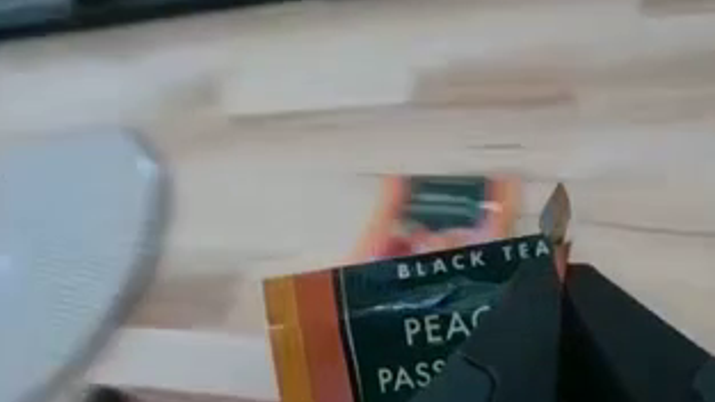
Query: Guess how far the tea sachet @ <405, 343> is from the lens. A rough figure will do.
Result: 11 cm, roughly.
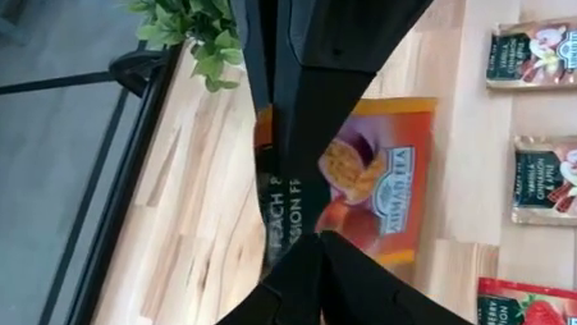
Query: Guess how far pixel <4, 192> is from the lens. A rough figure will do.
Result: 245 cm, roughly.
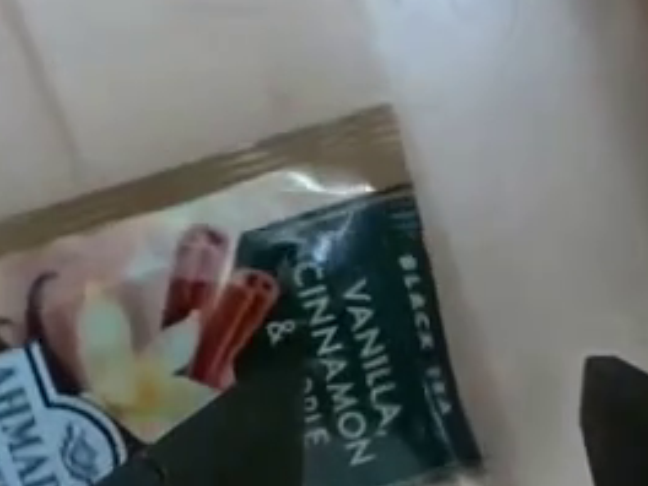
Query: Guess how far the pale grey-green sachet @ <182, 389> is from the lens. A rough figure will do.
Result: 11 cm, roughly.
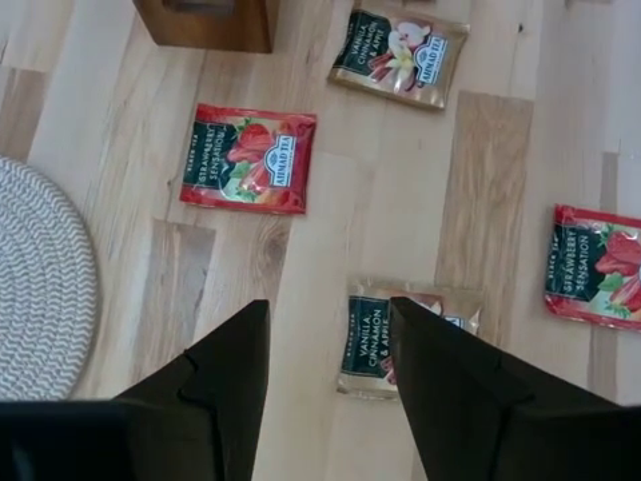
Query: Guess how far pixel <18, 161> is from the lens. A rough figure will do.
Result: 26 cm, roughly.
